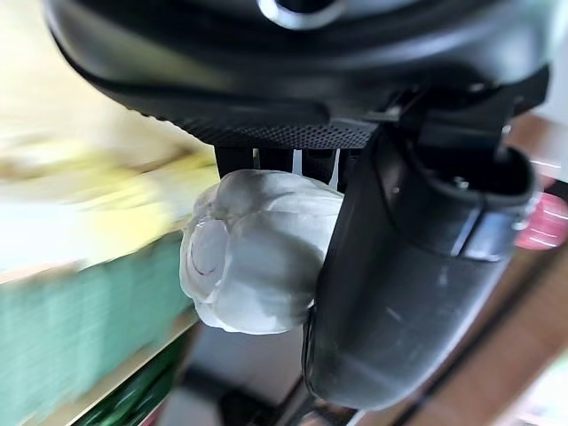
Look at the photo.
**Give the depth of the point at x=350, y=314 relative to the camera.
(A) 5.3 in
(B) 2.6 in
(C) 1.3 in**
(B)

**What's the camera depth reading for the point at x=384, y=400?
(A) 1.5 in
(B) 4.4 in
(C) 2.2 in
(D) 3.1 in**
(D)

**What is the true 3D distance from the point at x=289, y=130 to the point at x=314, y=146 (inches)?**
0.4 in

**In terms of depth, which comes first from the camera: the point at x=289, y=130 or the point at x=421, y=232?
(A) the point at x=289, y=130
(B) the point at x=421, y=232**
(B)

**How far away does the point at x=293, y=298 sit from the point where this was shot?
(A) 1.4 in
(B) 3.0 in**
(B)

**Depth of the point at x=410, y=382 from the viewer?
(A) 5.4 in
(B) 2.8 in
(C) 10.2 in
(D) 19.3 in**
(B)

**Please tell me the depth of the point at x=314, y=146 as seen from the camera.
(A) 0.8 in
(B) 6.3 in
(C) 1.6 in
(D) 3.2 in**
(D)

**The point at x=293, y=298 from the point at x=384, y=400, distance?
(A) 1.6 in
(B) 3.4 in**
(A)

